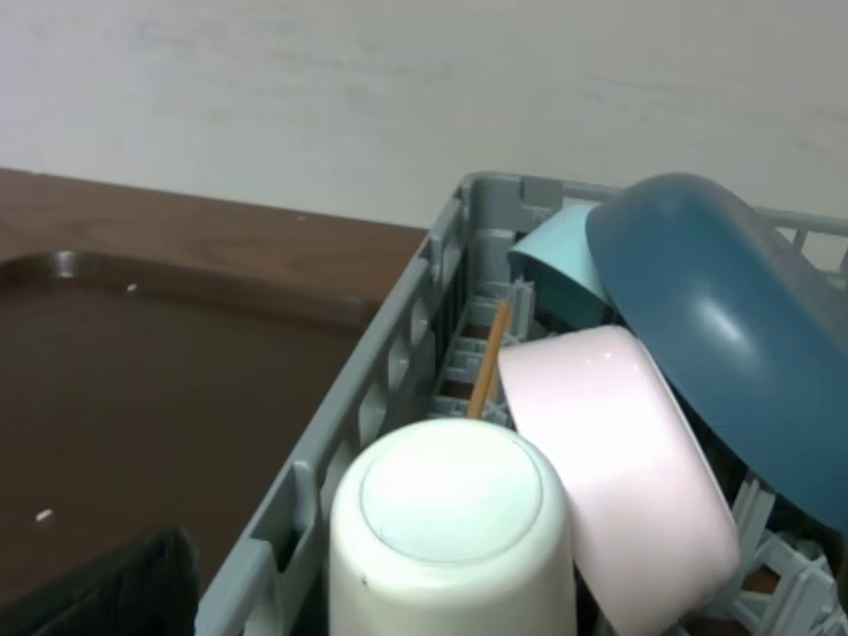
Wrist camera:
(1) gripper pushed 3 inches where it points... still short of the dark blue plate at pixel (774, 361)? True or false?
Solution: True
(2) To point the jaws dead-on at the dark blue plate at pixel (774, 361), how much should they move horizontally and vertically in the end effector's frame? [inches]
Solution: Right: 3.8 inches, down: 1.5 inches
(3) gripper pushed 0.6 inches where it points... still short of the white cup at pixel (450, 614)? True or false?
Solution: True
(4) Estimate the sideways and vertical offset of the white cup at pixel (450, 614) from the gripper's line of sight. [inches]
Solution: Left: 0.5 inches, down: 1.7 inches
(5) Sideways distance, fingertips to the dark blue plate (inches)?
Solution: Right: 3.8 inches
